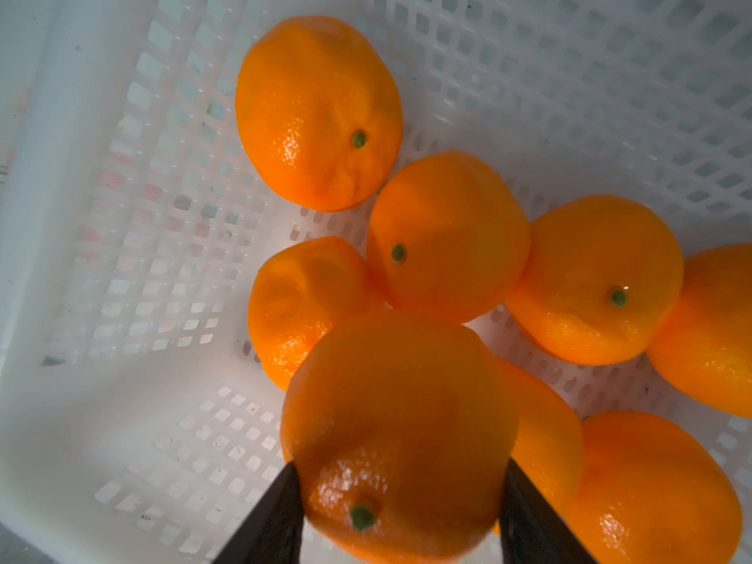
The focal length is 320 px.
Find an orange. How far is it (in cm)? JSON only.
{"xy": [317, 104], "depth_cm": 12.2}
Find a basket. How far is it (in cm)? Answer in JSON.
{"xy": [664, 102], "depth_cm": 13.0}
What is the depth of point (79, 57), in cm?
9.9
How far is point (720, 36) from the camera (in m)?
0.106
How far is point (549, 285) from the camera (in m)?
0.135
